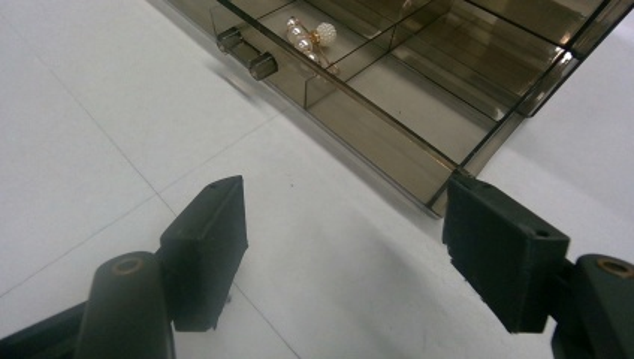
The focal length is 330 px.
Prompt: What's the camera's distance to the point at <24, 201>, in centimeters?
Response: 12.4

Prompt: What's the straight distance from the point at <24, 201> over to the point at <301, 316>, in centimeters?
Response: 11.5

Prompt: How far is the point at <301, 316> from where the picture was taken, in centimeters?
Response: 11.0

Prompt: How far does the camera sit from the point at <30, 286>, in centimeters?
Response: 10.9

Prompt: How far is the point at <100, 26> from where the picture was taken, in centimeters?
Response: 18.3

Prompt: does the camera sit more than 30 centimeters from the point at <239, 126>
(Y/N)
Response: N

